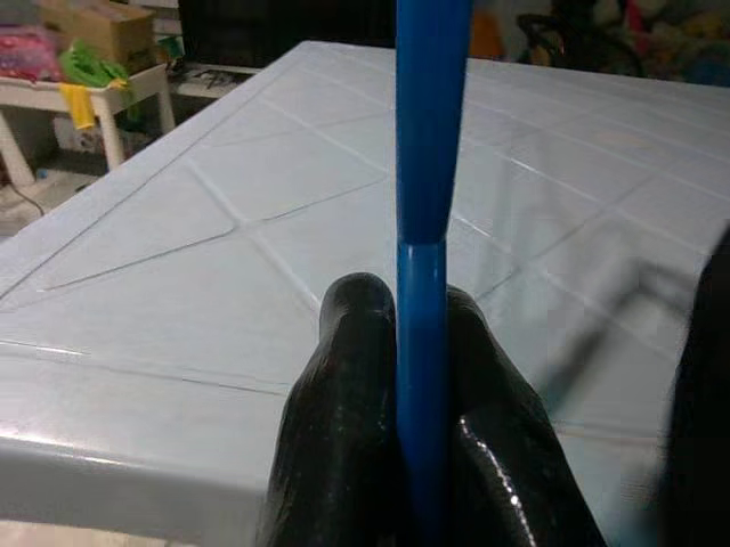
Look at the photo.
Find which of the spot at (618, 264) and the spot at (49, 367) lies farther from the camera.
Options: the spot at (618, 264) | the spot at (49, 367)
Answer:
the spot at (618, 264)
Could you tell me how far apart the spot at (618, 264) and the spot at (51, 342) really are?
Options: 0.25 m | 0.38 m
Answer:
0.25 m
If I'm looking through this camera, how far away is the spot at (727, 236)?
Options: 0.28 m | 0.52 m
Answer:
0.28 m
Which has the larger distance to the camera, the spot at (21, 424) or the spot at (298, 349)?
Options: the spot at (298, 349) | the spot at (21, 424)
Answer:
the spot at (298, 349)
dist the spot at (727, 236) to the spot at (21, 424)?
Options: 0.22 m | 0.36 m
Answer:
0.36 m
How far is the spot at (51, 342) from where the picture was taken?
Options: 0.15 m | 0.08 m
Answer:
0.15 m
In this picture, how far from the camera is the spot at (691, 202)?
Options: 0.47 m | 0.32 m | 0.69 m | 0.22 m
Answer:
0.32 m
